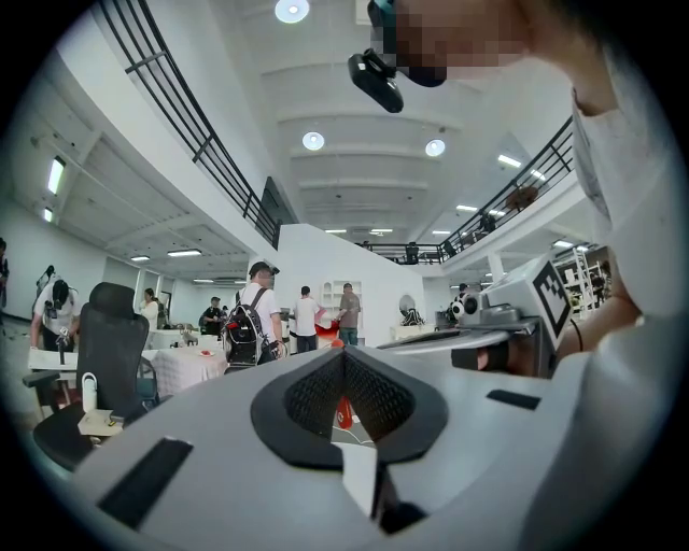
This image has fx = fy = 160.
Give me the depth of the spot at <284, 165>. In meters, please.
4.26m
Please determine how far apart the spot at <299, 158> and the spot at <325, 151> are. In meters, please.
0.87m
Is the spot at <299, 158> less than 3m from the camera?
No
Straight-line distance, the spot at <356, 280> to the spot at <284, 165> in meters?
4.04m
